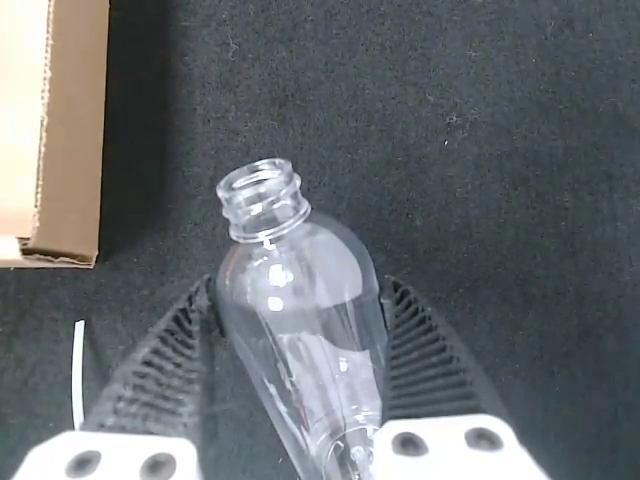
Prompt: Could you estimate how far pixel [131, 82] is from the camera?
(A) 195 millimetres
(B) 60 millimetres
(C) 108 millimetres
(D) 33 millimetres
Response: (A)

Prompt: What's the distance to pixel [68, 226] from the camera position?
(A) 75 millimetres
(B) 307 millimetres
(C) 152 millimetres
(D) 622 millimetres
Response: (C)

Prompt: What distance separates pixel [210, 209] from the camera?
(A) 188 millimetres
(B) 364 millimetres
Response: (A)

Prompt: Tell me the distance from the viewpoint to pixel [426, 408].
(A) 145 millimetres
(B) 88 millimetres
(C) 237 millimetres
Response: (B)

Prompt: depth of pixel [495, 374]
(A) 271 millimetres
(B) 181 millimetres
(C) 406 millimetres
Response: (B)

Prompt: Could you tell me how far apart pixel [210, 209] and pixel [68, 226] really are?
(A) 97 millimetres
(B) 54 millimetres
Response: (B)

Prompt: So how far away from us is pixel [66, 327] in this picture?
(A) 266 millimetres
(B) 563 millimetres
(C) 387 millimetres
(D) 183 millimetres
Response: (D)

